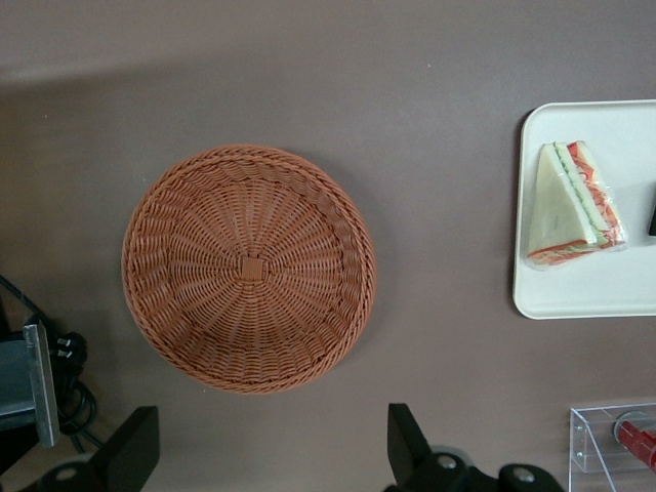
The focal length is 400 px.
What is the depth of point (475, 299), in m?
0.52
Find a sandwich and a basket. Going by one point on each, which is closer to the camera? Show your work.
Sandwich: at (575, 219), depth ≈ 42.0 cm
Basket: at (249, 263), depth ≈ 50.0 cm
Compare the depths: 42.0 < 50.0
Closer to the camera: sandwich
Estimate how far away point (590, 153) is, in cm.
48.4
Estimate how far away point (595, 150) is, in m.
0.48
